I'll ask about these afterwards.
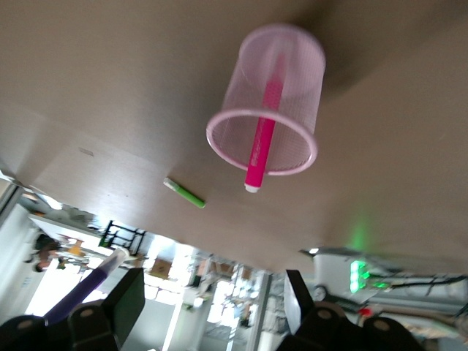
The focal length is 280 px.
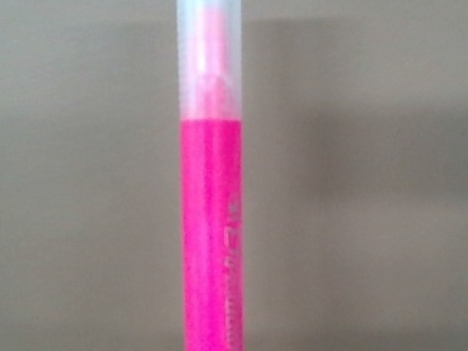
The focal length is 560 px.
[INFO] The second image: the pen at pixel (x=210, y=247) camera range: 5.4 inches
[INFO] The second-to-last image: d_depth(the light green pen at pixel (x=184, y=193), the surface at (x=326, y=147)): 10.9 inches
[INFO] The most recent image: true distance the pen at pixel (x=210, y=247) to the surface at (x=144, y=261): 3.1 inches
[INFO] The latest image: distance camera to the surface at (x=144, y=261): 8.1 inches
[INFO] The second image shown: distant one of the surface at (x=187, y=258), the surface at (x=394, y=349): the surface at (x=394, y=349)
